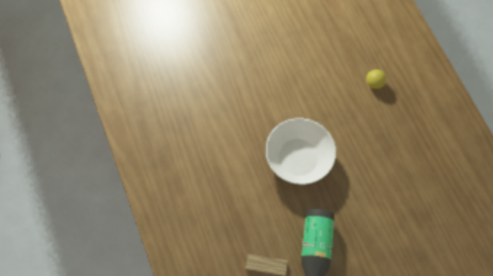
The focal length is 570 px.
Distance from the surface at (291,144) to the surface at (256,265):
27.3cm
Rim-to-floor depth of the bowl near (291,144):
4.2cm
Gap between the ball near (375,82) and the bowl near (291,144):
15.9cm
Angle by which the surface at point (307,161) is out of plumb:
89 degrees
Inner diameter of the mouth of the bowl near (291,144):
14.1cm
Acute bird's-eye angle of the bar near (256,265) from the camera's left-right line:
9 degrees
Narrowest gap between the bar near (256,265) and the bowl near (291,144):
15.6cm
